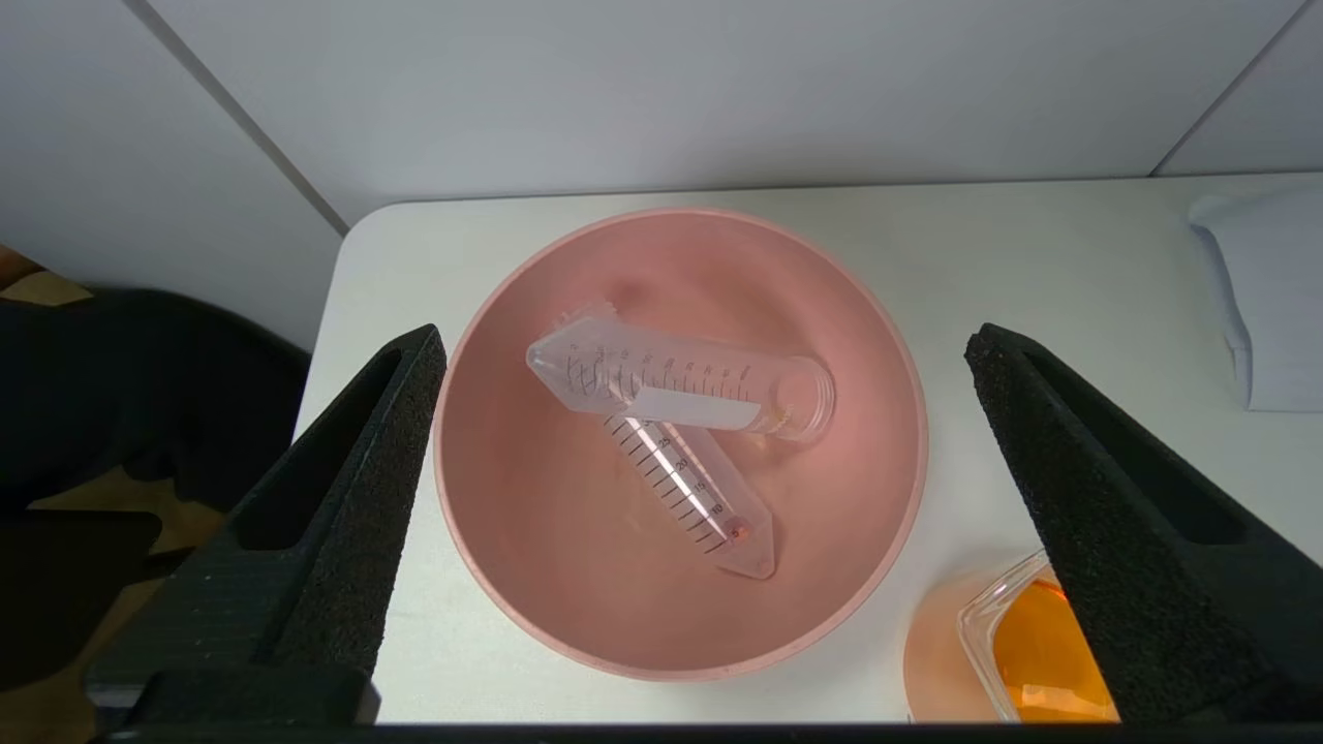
the emptied test tube at (709, 502) width (real) ... 2.8 centimetres.
the emptied test tube at (709, 502) distance from lens ... 22.6 centimetres.
longest extent of the emptied test tube at (709, 502) ... 6.9 centimetres.
